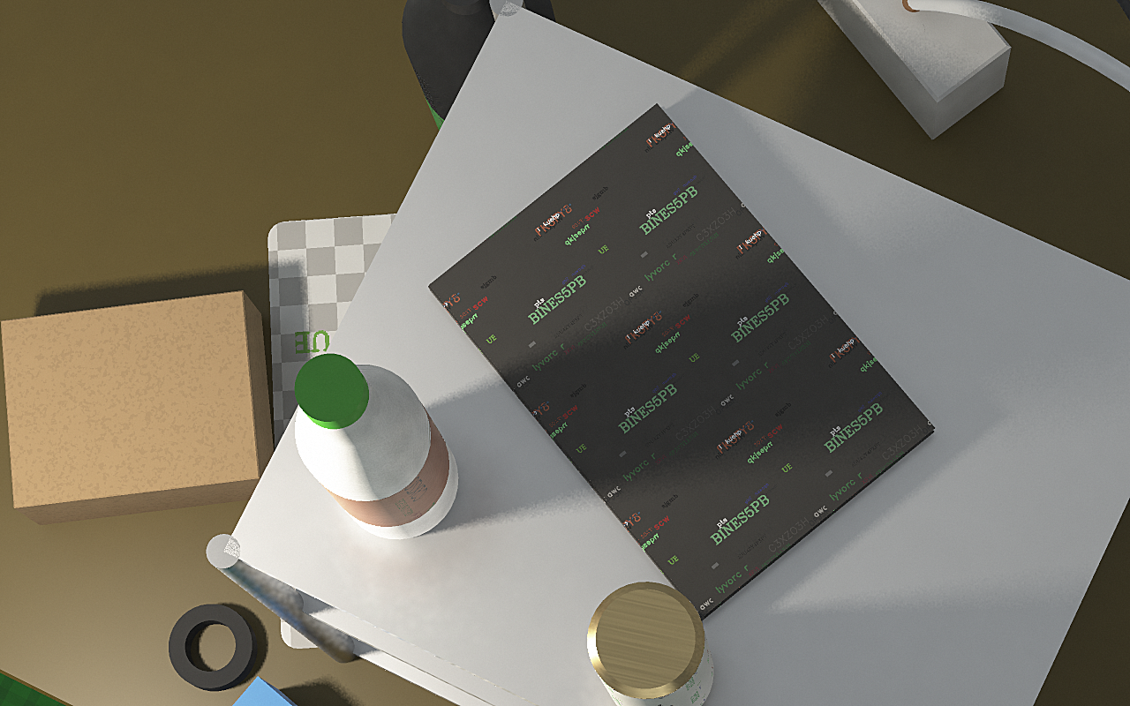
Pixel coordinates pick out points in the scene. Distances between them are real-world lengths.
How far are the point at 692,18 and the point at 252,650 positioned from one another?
1.626 feet

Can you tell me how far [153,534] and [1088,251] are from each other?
618 millimetres

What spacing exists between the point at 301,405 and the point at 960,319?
382 mm

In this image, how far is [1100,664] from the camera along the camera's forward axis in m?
1.94

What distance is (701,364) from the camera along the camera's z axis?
1.57m

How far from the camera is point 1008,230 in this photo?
158.2cm

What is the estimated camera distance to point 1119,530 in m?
1.96

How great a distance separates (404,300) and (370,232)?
441 mm

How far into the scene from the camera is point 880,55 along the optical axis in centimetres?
198.5

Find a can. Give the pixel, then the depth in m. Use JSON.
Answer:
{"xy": [651, 647], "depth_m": 1.417}

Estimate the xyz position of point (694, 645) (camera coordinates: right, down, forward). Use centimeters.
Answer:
(5.8, 13.1, 141.5)

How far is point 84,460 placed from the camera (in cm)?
194.7

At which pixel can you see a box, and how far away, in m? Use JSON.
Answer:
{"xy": [137, 408], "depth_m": 1.952}

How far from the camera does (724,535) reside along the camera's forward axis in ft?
5.08

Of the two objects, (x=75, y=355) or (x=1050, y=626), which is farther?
(x=75, y=355)

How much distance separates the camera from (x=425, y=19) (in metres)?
1.78

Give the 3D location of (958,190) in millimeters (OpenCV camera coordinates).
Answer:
(250, -104, 2010)

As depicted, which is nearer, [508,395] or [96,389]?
[508,395]
